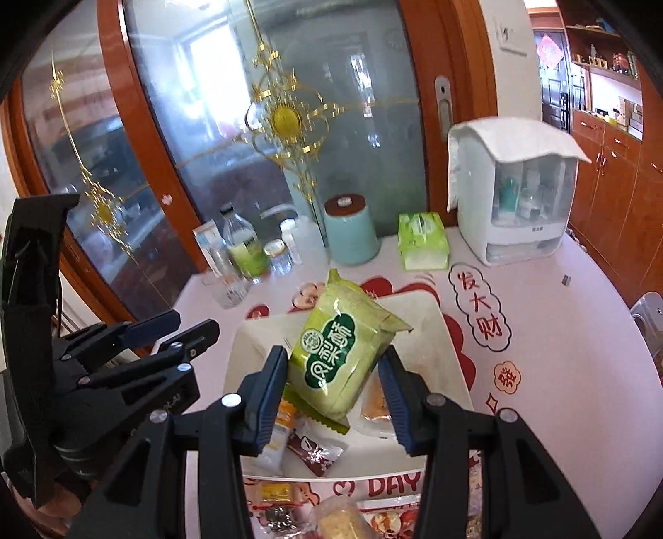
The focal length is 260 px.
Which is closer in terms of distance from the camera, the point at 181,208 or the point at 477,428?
the point at 477,428

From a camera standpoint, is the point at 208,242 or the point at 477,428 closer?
the point at 477,428

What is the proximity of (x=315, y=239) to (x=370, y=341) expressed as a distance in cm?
45.9

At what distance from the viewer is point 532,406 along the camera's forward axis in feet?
0.840

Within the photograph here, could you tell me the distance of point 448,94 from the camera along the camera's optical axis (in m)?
0.388

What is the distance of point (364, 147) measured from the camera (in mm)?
504

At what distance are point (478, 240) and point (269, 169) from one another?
0.484 meters

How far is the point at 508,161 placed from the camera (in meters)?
0.287

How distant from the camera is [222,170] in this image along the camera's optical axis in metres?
0.517

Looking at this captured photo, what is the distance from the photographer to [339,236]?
52.0cm

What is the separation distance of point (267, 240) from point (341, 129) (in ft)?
1.116

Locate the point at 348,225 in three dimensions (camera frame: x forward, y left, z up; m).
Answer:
(0.499, -0.033, 0.119)

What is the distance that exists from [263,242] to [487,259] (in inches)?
21.42

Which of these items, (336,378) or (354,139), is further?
(354,139)

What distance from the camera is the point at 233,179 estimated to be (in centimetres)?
53.7

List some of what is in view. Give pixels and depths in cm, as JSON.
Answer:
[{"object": "green foil pastry packet", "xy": [342, 357], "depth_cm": 10.3}, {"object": "white rectangular plastic tray", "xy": [429, 337], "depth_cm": 37.7}]

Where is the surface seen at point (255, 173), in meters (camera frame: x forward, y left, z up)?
(0.532, 0.181, 0.261)

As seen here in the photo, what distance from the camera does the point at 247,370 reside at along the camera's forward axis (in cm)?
37.9
